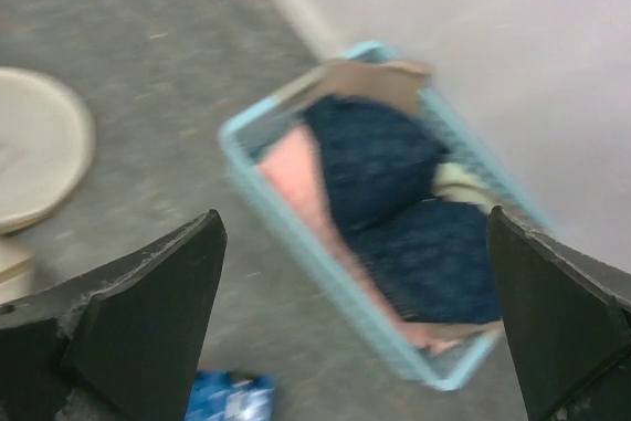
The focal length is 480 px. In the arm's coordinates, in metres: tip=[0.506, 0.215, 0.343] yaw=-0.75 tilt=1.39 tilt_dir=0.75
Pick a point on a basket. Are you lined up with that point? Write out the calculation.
Basket: pixel (443, 376)
Going straight down, the gripper lands at: (218, 349)
Gap right in the image ≈ 0.174 m
Gap up in the image ≈ -0.021 m
Image right, in the arm's axes = (cos(yaw), sin(yaw)) = (cos(-0.75), sin(-0.75)) = (0.732, -0.682)
Image up, in the arm's axes = (-sin(yaw), cos(yaw)) = (0.682, 0.732)
Move = gap right × image right + gap up × image up = 0.174 × (0.732, -0.682) + (-0.021) × (0.682, 0.732) = (0.113, -0.134) m
Goal = tip + move = (0.506, 0.215) + (0.113, -0.134) = (0.619, 0.081) m
Distance to move = √(0.113² + (-0.134)²) = 0.175 m
Lined up (within 0.02 m)? 0.175 ≥ 0.02, so no
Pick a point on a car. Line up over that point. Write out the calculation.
Car: pixel (225, 403)
Going straight down, the gripper lands at: (218, 349)
Gap right in the image ≈ 0.007 m
Gap up in the image ≈ -0.044 m
Image right, in the arm's axes = (cos(yaw), sin(yaw)) = (cos(-0.75), sin(-0.75)) = (0.732, -0.682)
Image up, in the arm's axes = (-sin(yaw), cos(yaw)) = (0.682, 0.732)
Move = gap right × image right + gap up × image up = 0.007 × (0.732, -0.682) + (-0.044) × (0.682, 0.732) = (-0.025, -0.037) m
Goal = tip + move = (0.506, 0.215) + (-0.025, -0.037) = (0.481, 0.178) m
Distance to move = √((-0.025)² + (-0.037)²) = 0.045 m
Lined up already (within 0.02 m)? 0.045 ≥ 0.02, so no
